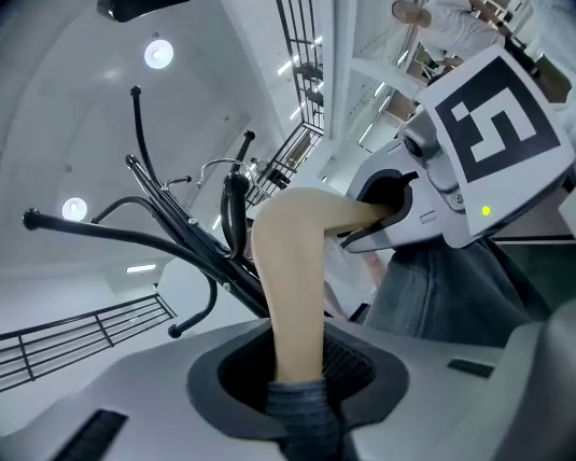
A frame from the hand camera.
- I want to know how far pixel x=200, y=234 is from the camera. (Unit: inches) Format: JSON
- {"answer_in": 7.8}
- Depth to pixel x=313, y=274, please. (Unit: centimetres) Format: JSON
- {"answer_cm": 10.1}
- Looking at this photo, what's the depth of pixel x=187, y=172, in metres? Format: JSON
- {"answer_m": 4.588}
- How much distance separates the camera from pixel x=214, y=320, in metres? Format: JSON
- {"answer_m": 2.691}
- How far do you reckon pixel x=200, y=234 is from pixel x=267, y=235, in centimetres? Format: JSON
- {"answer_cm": 13.3}
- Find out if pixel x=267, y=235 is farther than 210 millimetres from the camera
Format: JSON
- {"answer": false}
